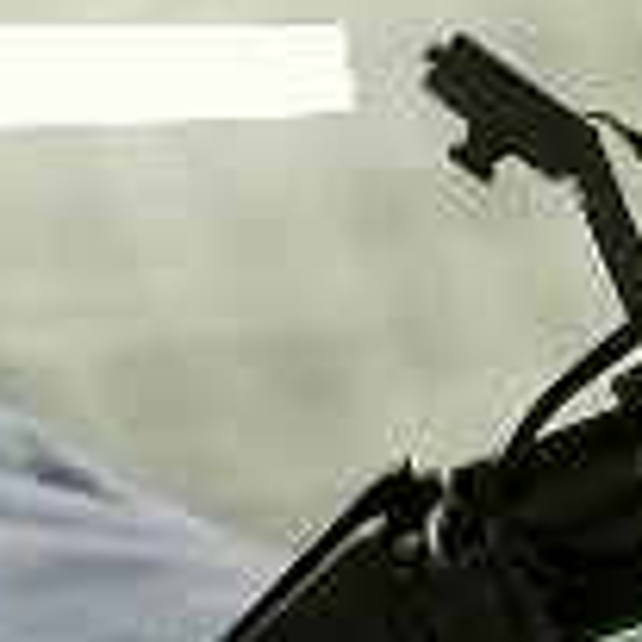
Query: camera distance: point <383, 576> less than point <333, 152>?
Result: Yes.
Query: At what distance from the camera does point <370, 613> appear?
Result: Approximately 42 cm.
Query: Distance of point <308, 246> from the lens?
Result: Approximately 70 cm.
Query: Camera-wise, point <46, 339> or point <470, 208>, which is closer?
Result: Point <46, 339>.
Query: How far is point <308, 246> away from point <383, 576>?
Result: Approximately 30 cm.
Query: point <258, 264> further than 30 cm from cam
Result: Yes.
Query: How far apart are point <46, 339> and point <333, 152> in real space, point to point?
Result: Approximately 20 cm.
